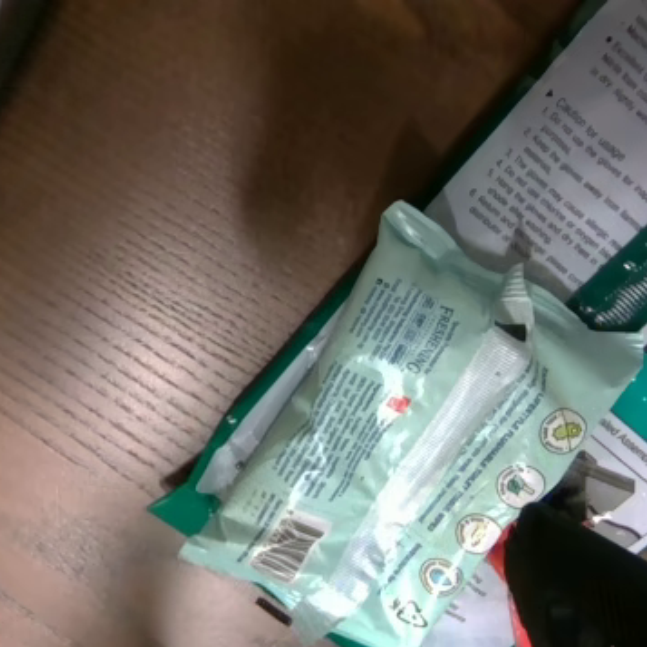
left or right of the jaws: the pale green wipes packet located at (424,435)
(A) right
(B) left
(A)
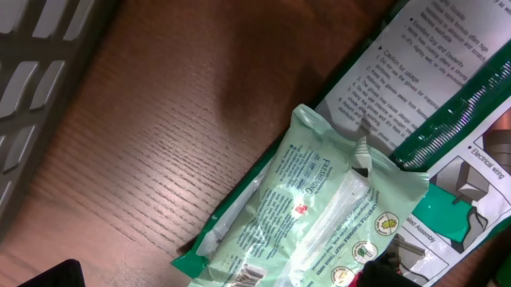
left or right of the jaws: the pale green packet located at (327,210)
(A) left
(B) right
(B)
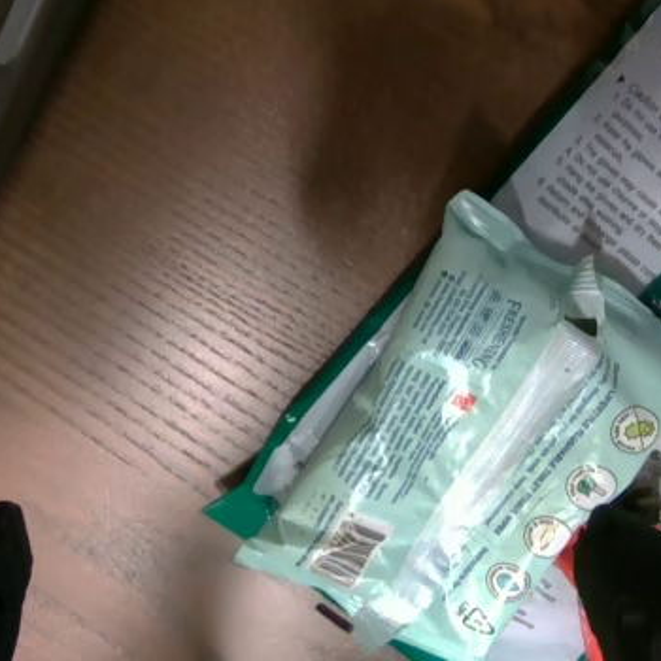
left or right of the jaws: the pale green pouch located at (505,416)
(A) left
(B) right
(B)
